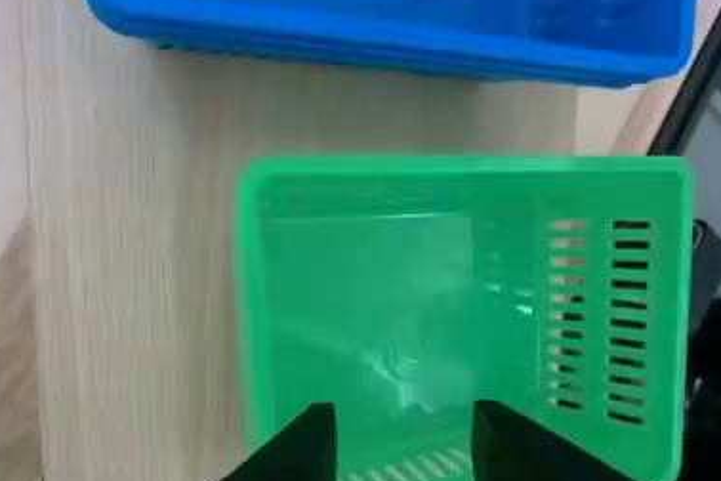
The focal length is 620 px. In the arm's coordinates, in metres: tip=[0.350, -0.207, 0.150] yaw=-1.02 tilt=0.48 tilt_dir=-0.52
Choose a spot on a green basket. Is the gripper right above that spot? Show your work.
Green basket: pixel (437, 300)
Where the gripper would land: (242, 343)
Gap right in the image ≈ 0.075 m
Gap up in the image ≈ 0.011 m
Image right, in the arm's axes = (cos(yaw), sin(yaw)) = (cos(-1.02), sin(-1.02)) = (0.523, -0.852)
Image up, in the arm's axes = (-sin(yaw), cos(yaw)) = (0.852, 0.523)
Move = gap right × image right + gap up × image up = 0.075 × (0.523, -0.852) + 0.011 × (0.852, 0.523) = (0.049, -0.058) m
New position = tip + move = (0.350, -0.207) + (0.049, -0.058) = (0.399, -0.265) m
Length of the move = √(0.049² + (-0.058)²) = 0.076 m
Lined up (within 0.02 m)? 0.076 ≥ 0.02, so no
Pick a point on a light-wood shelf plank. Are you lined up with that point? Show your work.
Light-wood shelf plank: pixel (113, 317)
Where the gripper would land: (242, 343)
Gap right in the image ≈ -0.041 m
Gap up in the image ≈ 0.010 m
Image right, in the arm's axes = (cos(yaw), sin(yaw)) = (cos(-1.02), sin(-1.02)) = (0.523, -0.852)
Image up, in the arm's axes = (-sin(yaw), cos(yaw)) = (0.852, 0.523)
Move = gap right × image right + gap up × image up = -0.041 × (0.523, -0.852) + 0.010 × (0.852, 0.523) = (-0.013, 0.040) m
New position = tip + move = (0.350, -0.207) + (-0.013, 0.040) = (0.337, -0.167) m
Length of the move = √((-0.013)² + 0.040²) = 0.042 m
Lined up (within 0.02 m)? 0.042 ≥ 0.02, so no
